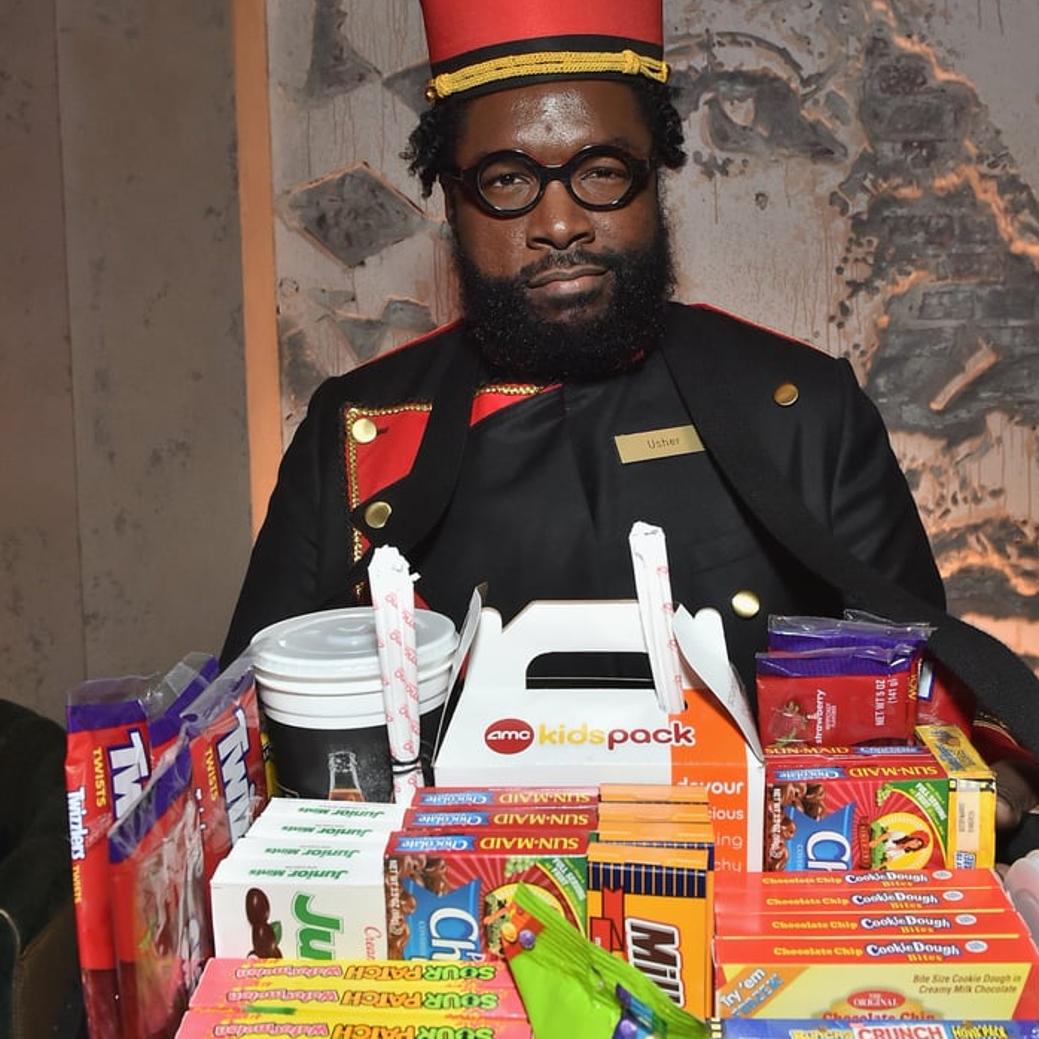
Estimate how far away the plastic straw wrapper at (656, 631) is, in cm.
85.7
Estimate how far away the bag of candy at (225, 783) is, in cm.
82.0
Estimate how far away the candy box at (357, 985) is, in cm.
70.8
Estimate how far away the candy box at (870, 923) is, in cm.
72.9
